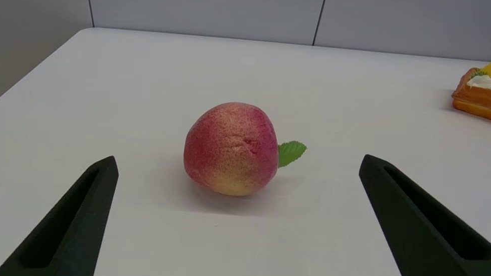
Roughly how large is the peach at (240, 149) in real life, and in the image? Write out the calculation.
Actual size ≈ 7.3 cm
Opposite edges: (184, 149), (278, 149)
Apparent size = 278 - 184 = 94 px
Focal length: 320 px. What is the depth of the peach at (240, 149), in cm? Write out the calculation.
Depth = focal length * actual size / apparent size = 320 * 7.3 / 94 = 24.9 cm
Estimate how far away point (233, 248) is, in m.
0.241
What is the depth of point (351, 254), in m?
0.243
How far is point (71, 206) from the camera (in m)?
0.094
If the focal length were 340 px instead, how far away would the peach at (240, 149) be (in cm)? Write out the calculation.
Depth = focal length * actual size / apparent size = 340 * 7.3 / 94 = 26.4 cm
